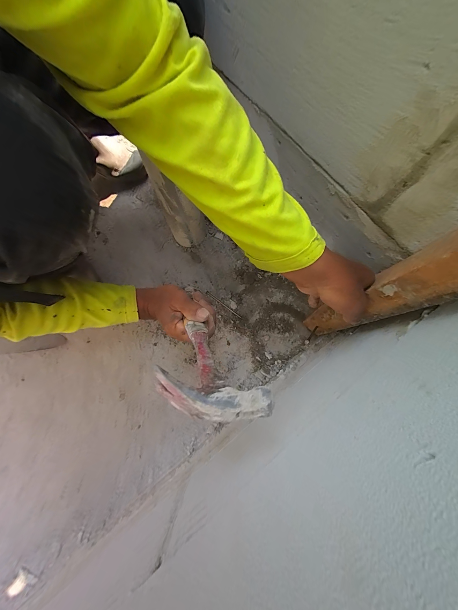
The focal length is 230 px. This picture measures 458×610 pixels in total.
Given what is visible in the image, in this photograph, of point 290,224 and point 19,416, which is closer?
point 290,224

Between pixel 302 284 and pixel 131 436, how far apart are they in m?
0.422

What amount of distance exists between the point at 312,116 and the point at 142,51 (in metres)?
0.202

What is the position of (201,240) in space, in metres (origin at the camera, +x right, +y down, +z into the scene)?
(-0.062, -0.149, 0.524)

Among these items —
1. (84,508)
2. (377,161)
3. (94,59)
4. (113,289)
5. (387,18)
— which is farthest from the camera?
(84,508)

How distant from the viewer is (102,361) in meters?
0.472

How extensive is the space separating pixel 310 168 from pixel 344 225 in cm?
9.2

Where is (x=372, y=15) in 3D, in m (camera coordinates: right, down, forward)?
(0.111, -0.224, 0.175)

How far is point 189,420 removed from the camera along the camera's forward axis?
44.0cm

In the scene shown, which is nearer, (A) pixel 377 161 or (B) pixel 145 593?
(B) pixel 145 593

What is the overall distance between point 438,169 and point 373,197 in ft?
0.216

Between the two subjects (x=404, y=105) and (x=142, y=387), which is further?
(x=142, y=387)

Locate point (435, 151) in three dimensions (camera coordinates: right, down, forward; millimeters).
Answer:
(172, -128, 189)

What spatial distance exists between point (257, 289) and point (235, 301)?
5.9cm

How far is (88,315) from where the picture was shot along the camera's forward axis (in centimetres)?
33.0

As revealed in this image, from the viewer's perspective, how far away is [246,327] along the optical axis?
47.8 centimetres

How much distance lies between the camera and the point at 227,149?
186 mm

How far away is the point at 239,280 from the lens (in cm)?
51.4

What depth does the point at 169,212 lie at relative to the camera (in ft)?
1.361

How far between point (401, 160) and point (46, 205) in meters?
0.304

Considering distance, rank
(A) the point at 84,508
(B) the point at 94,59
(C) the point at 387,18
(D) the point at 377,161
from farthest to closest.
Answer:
(A) the point at 84,508 > (D) the point at 377,161 > (C) the point at 387,18 > (B) the point at 94,59

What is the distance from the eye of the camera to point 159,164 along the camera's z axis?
0.715 feet

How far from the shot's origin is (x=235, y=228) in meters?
0.229
